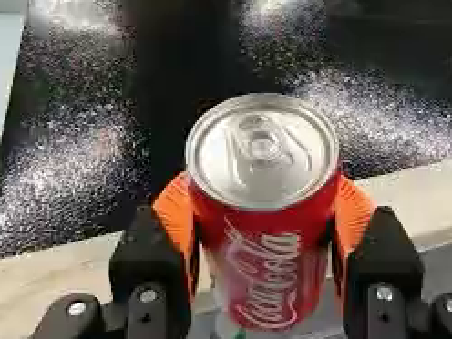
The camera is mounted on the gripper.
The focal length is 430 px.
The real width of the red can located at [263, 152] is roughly 5.1 cm.
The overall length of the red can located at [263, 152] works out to 10.9 cm.
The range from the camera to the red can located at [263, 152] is 16.4 cm.
